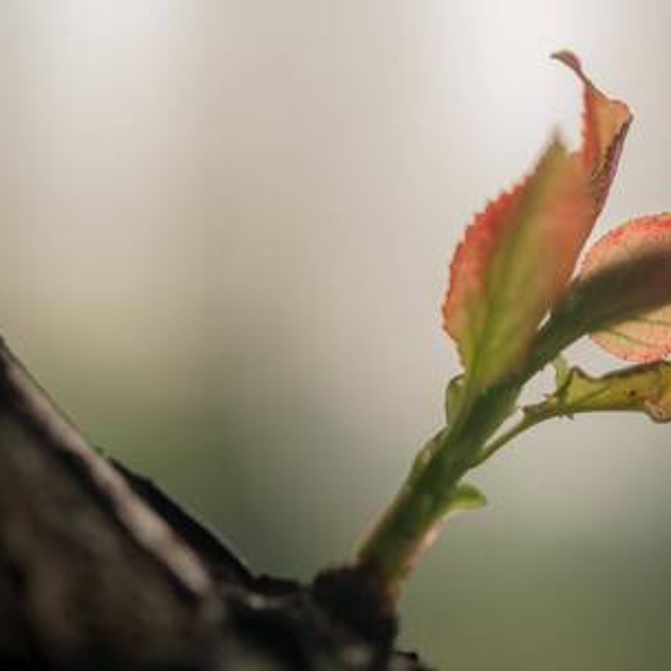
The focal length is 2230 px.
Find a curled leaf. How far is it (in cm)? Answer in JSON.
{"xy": [669, 279], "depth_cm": 19.4}
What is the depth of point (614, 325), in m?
0.20
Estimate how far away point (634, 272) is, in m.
0.19
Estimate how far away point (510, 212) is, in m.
0.18
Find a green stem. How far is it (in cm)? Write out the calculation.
Location: (431, 488)
Edge pixels: (376, 572), (506, 385)
Span in the image = √((506 - 376)² + (572 - 385)²) = 228 px
Physical span ≈ 1.9 cm
Depth = focal length × physical span / span in the image = 2230 × 1.9 / 228 = 18.6 cm
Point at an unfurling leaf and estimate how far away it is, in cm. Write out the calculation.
Location: (530, 241)
Edge pixels: (464, 369), (605, 96)
Span in the image = √((605 - 464)² + (369 - 96)²) = 307 px
Physical span ≈ 2.5 cm
Depth = focal length × physical span / span in the image = 2230 × 2.5 / 307 = 18.2 cm
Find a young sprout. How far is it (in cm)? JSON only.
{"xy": [561, 307], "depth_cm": 19.1}
